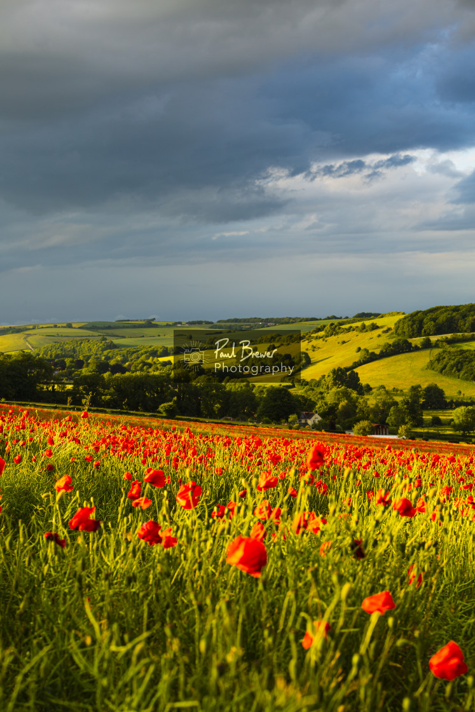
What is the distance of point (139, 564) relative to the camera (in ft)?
9.29

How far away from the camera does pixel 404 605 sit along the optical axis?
2236 millimetres

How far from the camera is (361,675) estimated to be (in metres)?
1.57

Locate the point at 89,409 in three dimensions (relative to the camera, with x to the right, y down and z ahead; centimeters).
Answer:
(-1249, 453, 3562)

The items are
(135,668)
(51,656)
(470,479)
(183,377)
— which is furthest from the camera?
(183,377)

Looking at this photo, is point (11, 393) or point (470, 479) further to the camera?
point (11, 393)

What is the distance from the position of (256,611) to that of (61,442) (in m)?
5.52

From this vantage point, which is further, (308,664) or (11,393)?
(11,393)

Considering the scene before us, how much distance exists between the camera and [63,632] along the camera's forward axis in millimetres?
2076

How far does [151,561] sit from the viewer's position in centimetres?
249

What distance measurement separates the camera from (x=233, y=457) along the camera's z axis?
20.5ft

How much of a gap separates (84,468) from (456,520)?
441 cm

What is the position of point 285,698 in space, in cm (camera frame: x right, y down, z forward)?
(15, 105, 130)

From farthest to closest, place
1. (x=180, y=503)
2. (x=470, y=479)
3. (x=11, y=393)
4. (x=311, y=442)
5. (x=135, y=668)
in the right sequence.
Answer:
(x=11, y=393)
(x=311, y=442)
(x=470, y=479)
(x=180, y=503)
(x=135, y=668)

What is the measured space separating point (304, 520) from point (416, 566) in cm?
64

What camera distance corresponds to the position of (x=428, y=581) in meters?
2.63

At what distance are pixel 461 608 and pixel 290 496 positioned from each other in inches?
92.3

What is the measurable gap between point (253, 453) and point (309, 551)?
14.5 ft

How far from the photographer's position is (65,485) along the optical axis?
8.39 feet

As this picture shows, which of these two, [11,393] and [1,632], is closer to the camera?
[1,632]

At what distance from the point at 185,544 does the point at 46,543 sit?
112cm

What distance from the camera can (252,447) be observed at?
711 cm

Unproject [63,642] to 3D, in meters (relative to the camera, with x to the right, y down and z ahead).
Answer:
(-0.82, 1.36, 2.00)
